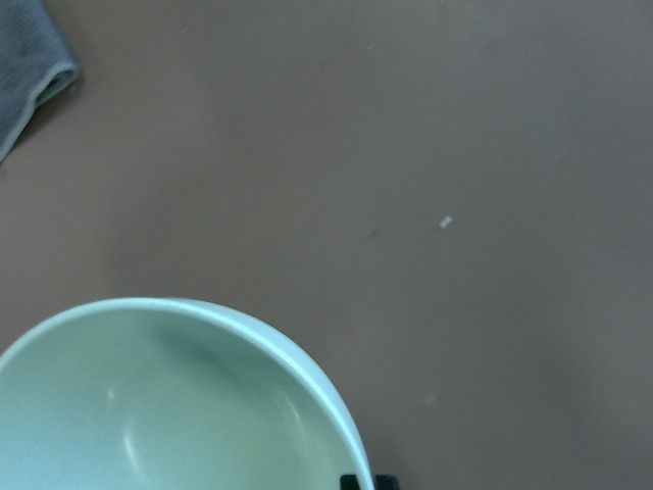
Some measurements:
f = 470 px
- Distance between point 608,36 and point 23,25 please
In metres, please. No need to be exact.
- About 0.32 metres
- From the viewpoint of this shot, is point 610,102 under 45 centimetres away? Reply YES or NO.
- YES
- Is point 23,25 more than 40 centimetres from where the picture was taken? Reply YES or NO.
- NO
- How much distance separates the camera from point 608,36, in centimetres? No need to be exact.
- About 21 centimetres
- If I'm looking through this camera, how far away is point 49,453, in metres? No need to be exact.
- About 0.18 metres
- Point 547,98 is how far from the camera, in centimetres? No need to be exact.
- About 22 centimetres
